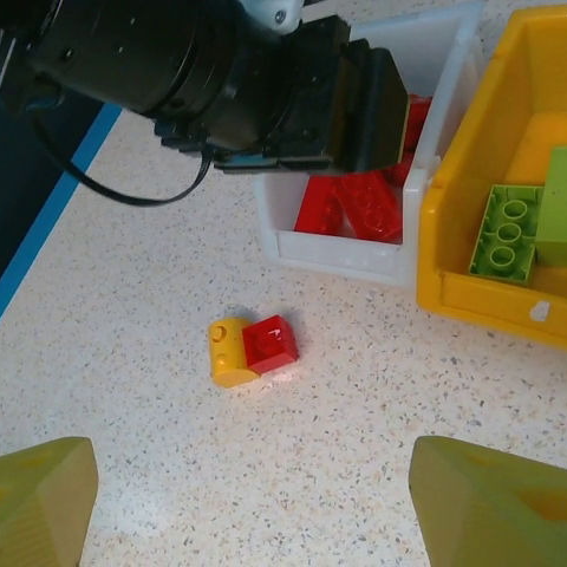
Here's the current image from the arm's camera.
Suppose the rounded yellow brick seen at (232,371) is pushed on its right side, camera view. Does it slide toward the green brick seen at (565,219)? No.
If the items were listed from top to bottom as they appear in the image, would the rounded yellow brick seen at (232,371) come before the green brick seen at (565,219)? No.
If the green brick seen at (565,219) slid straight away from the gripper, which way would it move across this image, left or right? Right.
